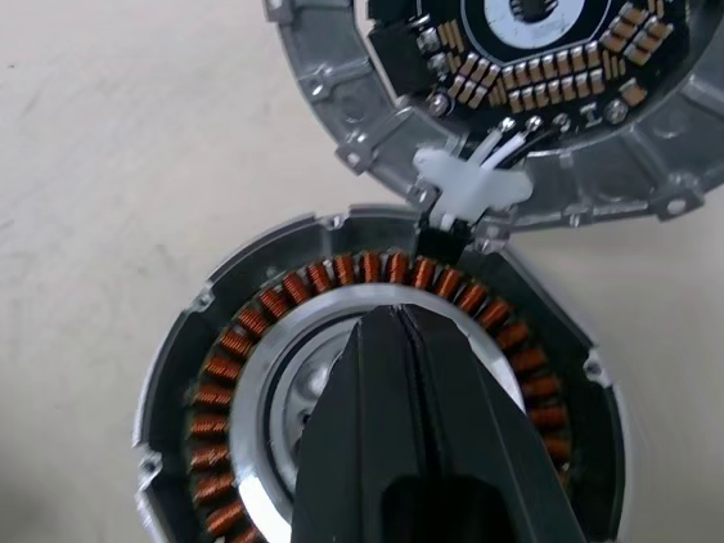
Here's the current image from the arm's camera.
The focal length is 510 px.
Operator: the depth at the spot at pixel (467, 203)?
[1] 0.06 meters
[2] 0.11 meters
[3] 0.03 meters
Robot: [2] 0.11 meters
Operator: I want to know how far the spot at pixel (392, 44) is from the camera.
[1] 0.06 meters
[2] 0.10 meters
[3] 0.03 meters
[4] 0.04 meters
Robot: [2] 0.10 meters
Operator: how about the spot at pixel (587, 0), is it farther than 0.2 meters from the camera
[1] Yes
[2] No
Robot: [2] No
